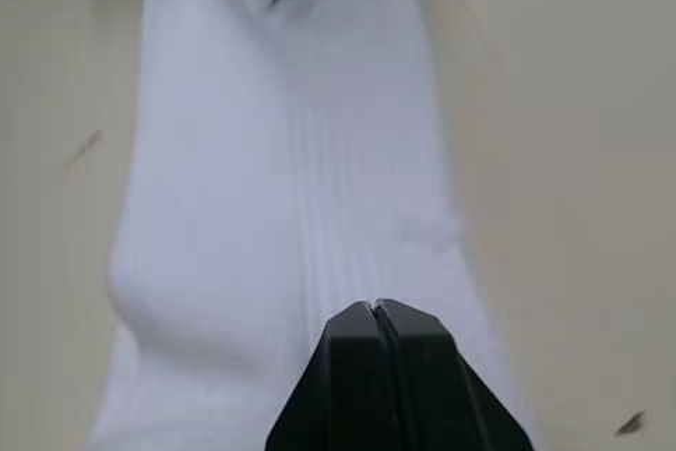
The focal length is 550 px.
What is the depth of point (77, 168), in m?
0.140
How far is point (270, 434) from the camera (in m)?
0.066
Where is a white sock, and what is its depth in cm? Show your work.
Pixel: (289, 194)
Edges: (112, 259), (480, 298)
Size in pixels = √((480 - 112)² + (298 - 259)²) = 370 px
Physical size ≈ 8.0 cm
Distance = focal length × physical size / size in pixels = 550 × 8.0 / 370 = 11.9 cm
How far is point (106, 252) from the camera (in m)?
0.124
